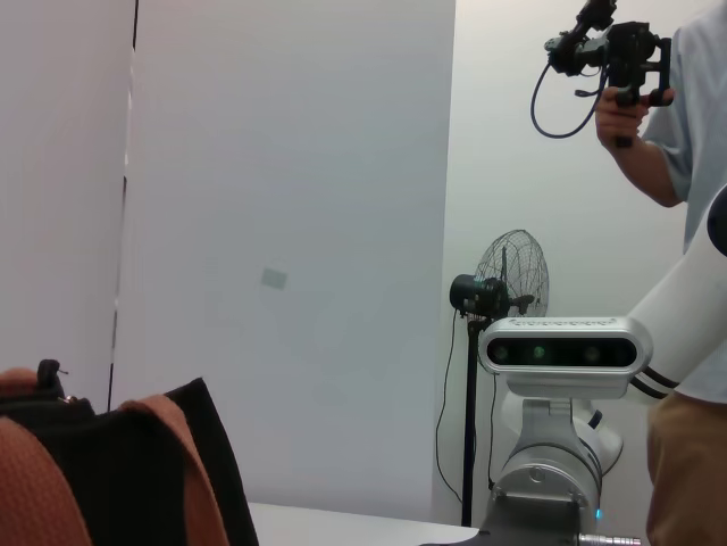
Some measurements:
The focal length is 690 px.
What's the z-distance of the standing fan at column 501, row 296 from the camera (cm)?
I'd estimate 251.1 cm.
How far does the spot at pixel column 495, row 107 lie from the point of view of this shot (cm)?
269.9 cm or so.
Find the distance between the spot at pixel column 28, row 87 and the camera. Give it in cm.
Estimated at 68.7 cm.
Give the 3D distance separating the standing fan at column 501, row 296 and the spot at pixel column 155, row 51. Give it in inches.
Roughly 72.4 in.
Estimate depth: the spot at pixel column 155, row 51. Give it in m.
That's 0.886 m.
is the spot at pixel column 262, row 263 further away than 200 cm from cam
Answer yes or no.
no
